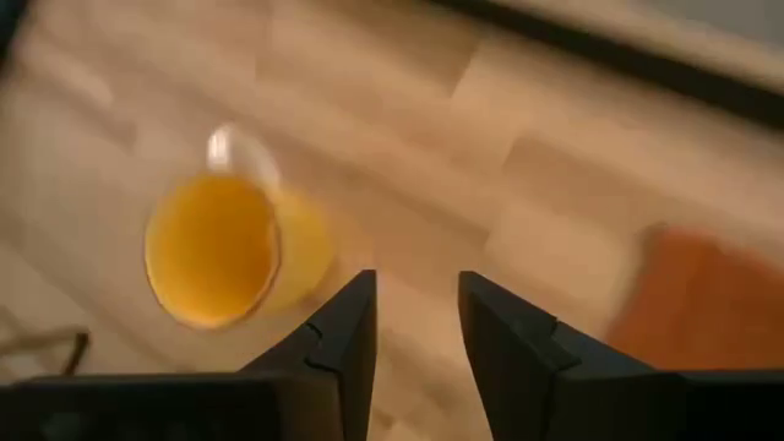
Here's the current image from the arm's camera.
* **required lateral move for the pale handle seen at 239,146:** left
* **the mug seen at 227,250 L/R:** left
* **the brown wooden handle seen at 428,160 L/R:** can't see any brown wooden handle
